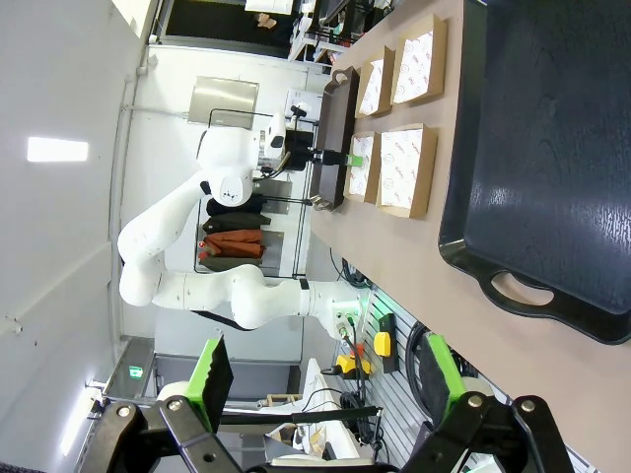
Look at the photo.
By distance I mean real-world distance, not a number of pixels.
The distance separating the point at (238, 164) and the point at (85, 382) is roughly 11.2 ft.
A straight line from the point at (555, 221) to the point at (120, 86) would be 13.8 ft long.
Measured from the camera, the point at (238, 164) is 2.3 ft away.
